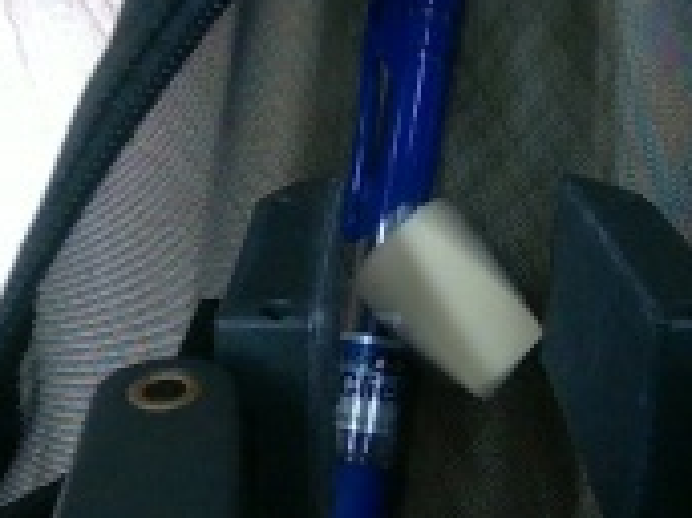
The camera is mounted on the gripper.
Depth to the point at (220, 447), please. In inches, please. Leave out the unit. 2.6
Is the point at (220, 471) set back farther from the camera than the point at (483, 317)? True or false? False.
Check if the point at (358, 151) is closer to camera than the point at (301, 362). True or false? False.
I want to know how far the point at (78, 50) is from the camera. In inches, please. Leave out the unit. 6.4
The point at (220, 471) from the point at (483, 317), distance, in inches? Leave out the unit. 2.8
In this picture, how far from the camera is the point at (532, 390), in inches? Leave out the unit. 6.0
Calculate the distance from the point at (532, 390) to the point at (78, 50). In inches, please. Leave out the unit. 4.0
